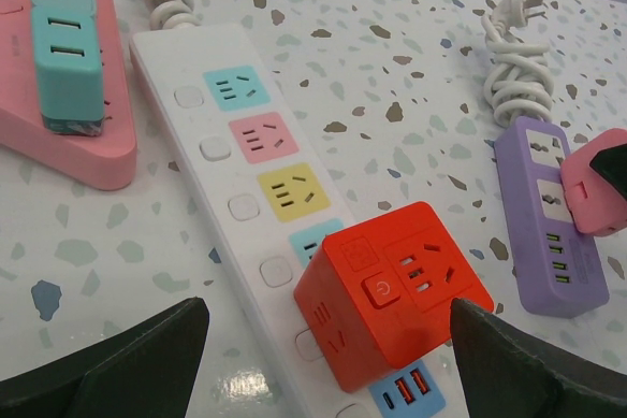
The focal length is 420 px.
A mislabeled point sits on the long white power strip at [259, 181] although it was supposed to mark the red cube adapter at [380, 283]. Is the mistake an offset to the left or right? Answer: Left
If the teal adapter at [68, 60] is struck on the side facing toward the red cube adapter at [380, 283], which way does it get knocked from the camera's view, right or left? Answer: Left
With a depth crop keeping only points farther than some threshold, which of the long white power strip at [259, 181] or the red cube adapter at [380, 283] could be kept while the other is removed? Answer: The long white power strip
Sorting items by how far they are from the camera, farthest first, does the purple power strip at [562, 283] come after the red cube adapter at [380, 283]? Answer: No
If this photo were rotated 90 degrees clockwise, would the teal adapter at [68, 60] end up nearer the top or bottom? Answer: Top
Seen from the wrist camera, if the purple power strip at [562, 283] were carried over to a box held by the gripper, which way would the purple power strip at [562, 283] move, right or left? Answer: Left
